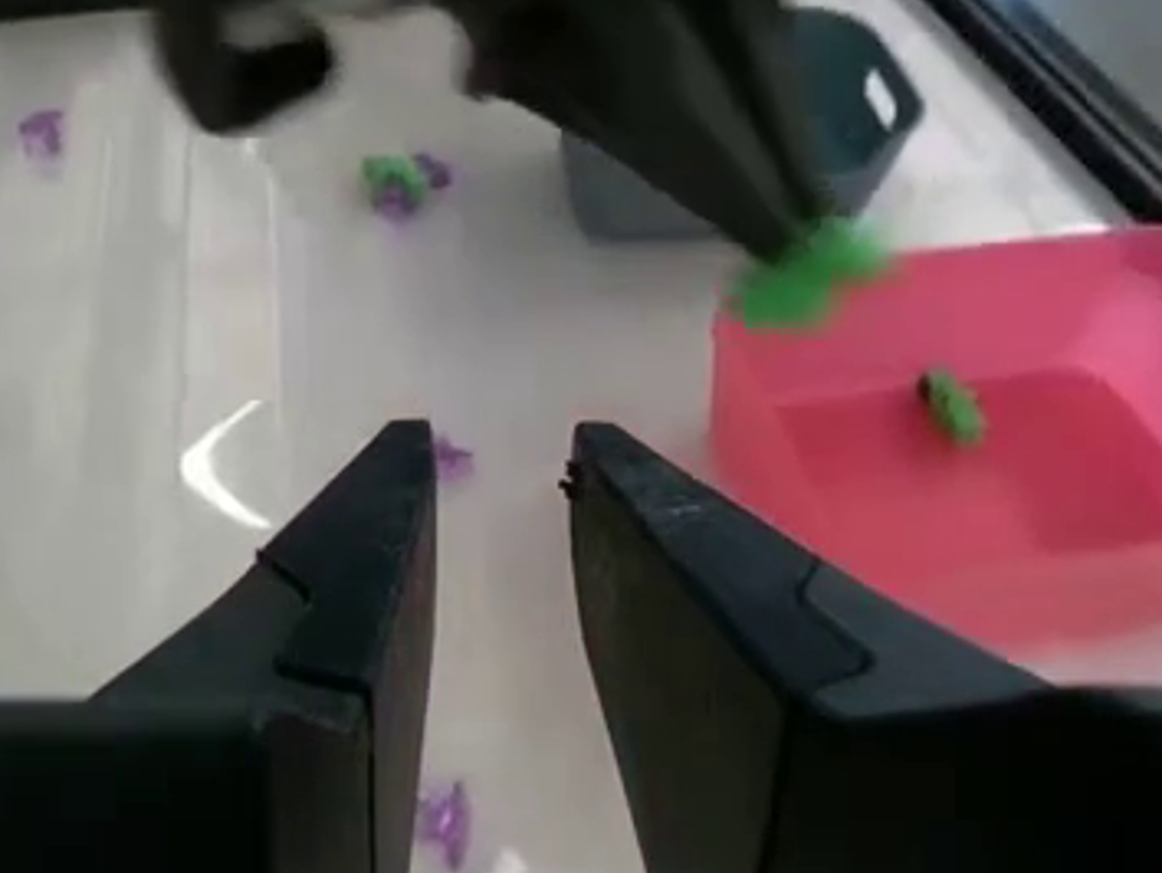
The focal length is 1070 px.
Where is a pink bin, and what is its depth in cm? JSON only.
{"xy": [1088, 457], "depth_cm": 39.4}
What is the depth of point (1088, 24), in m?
2.17
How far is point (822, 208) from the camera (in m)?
0.20
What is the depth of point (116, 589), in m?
0.36
